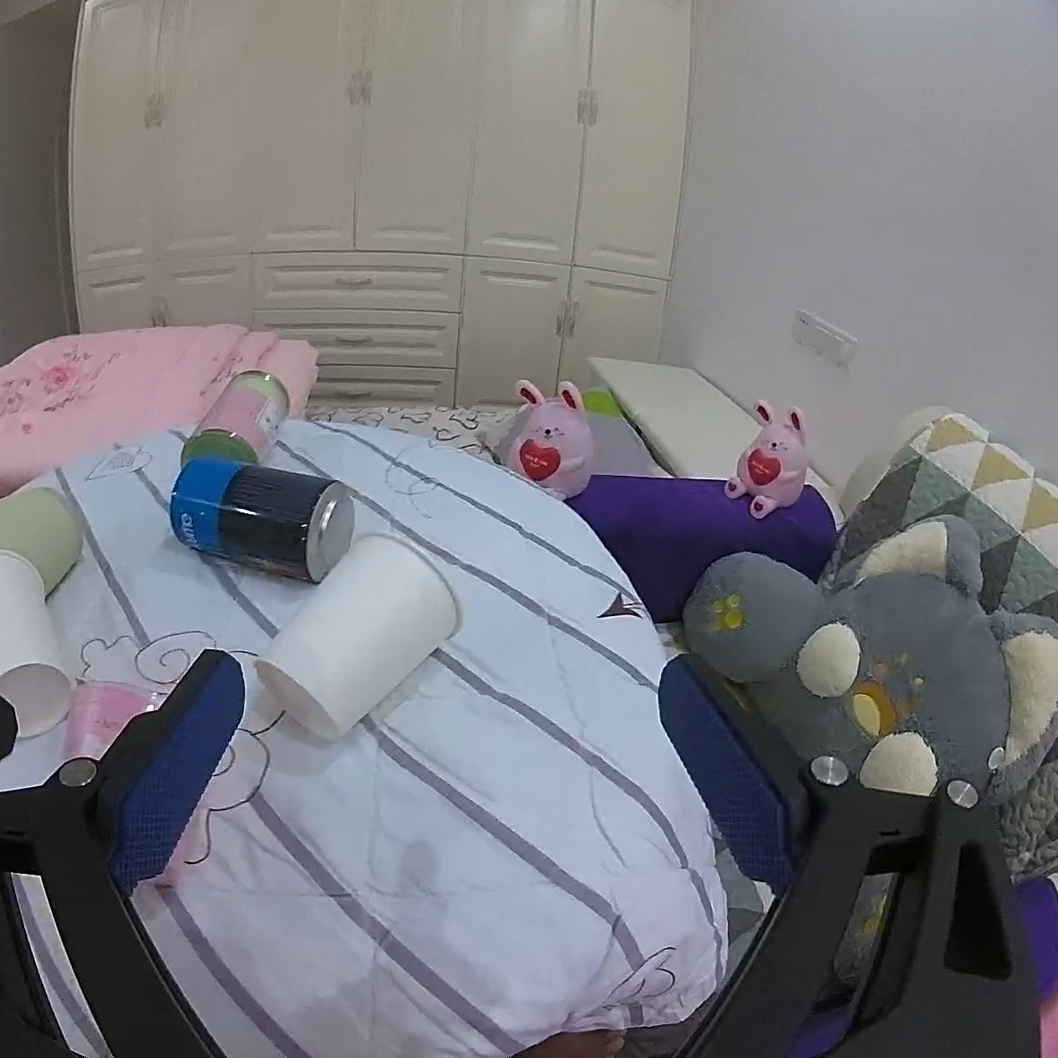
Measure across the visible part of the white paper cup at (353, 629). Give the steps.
True size ≈ 5.9 cm
Opposite edges: (313, 589), (402, 679)
Size in the image = √((402 − 313)² + (679 − 589)²) = 127 px
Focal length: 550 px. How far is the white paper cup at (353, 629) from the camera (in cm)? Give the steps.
Depth = focal length × true size ÷ size in the image = 550 × 5.9 ÷ 127 = 25.6 cm
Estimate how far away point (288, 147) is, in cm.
157.3
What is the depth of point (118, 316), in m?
1.841
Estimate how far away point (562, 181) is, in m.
1.679
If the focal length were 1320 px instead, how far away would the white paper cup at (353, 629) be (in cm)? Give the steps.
Depth = focal length × true size ÷ size in the image = 1320 × 5.9 ÷ 127 = 61.3 cm
